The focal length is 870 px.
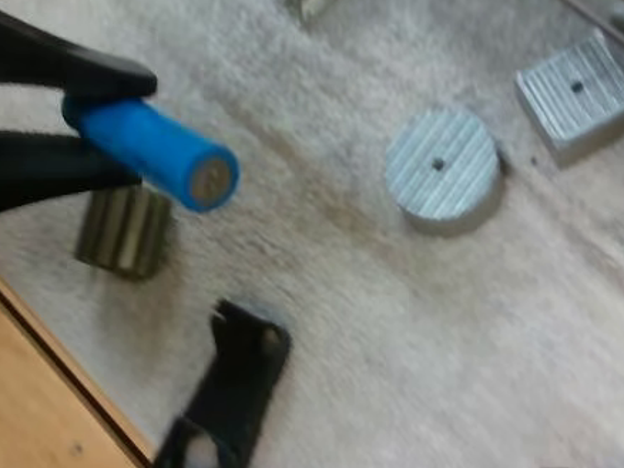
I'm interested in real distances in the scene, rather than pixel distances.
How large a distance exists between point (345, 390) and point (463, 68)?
6.37 inches

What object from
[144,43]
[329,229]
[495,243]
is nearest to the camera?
[495,243]

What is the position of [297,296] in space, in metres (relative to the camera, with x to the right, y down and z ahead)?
(-0.007, 0.030, 0.414)

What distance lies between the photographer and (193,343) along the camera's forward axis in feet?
1.392

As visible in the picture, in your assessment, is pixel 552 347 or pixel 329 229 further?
pixel 329 229

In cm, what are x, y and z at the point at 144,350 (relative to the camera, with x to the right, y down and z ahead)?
(-8.4, 5.9, 43.1)

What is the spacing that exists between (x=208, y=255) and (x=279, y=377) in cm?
7.4

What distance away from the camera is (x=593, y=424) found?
35.8 centimetres

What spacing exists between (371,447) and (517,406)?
0.220 ft

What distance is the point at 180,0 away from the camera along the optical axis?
1.571 feet

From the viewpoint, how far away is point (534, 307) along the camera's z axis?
378 mm

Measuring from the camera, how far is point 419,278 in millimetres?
397

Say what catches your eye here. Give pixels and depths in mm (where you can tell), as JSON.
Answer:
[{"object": "blue cylinder", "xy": [154, 152]}, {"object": "disc", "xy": [440, 165], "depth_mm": 379}, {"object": "square block", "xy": [579, 93], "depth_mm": 368}]

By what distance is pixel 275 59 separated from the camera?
0.451 meters

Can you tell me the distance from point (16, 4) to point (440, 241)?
291mm

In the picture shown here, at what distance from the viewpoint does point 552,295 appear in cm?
37.7

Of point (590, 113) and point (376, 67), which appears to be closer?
point (590, 113)

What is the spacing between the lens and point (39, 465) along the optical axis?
431 millimetres
